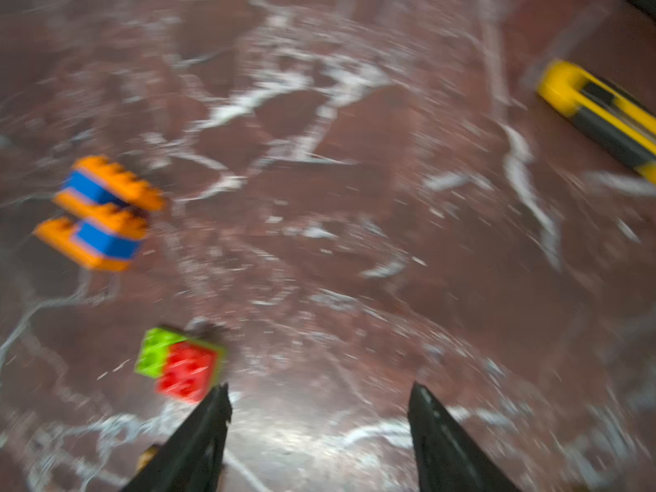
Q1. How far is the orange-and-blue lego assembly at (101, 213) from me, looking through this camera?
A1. ~220mm.

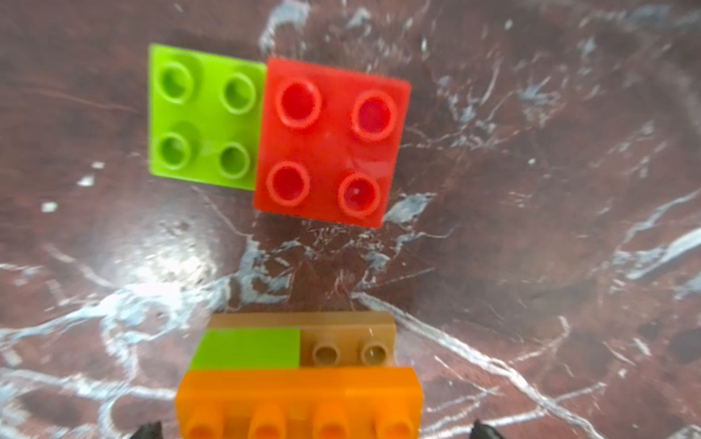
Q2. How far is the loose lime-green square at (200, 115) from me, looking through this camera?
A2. ~92mm.

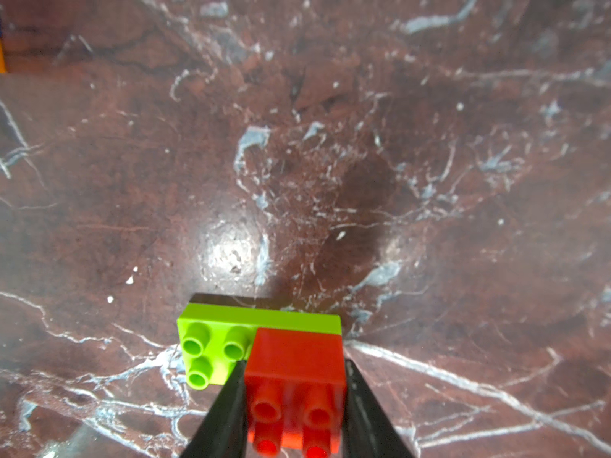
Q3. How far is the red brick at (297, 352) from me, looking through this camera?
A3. ~89mm.

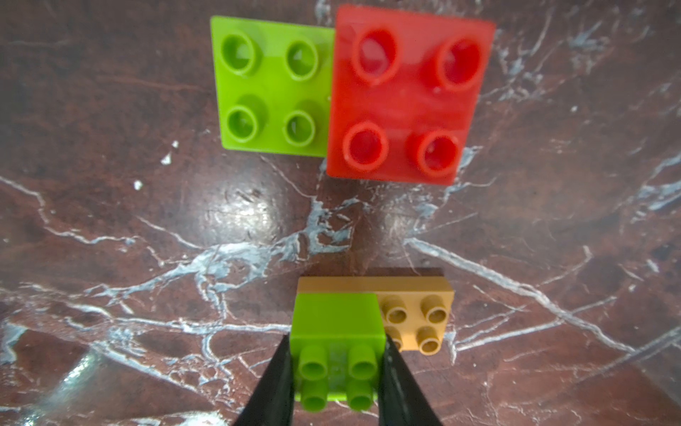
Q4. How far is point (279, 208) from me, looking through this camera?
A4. ~92mm.

